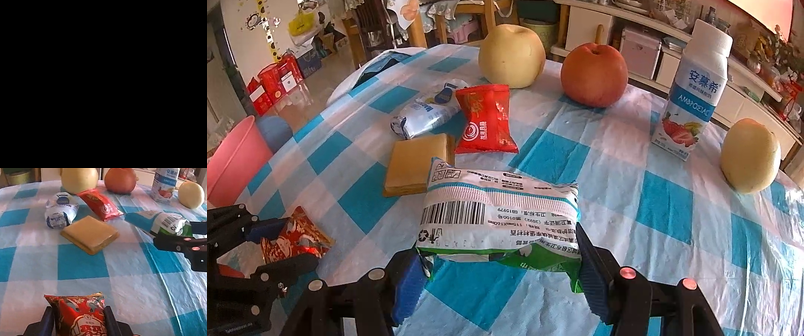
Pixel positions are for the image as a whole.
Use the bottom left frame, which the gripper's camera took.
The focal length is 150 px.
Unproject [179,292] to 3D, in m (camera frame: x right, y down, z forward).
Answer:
(0.092, 0.045, 0.160)

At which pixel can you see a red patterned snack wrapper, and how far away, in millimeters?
(84, 329), 88 millimeters

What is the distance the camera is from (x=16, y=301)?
12.3 centimetres

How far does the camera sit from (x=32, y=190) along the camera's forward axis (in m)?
0.319

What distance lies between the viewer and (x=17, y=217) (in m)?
0.226

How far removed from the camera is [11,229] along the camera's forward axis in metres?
0.201

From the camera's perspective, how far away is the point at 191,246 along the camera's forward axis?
12.6cm

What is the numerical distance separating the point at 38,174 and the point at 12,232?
1270 mm

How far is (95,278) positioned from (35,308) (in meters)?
0.068

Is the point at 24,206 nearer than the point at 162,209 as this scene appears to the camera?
Yes

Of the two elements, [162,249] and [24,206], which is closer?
[162,249]

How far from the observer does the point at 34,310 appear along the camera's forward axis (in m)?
0.121

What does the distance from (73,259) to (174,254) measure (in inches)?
5.72

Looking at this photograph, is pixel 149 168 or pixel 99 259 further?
pixel 149 168

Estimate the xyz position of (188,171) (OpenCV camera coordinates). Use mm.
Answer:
(938, -886, 1283)

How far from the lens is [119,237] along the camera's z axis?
0.216 m

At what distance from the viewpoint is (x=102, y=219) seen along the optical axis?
0.236 m

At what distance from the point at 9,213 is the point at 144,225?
0.756ft
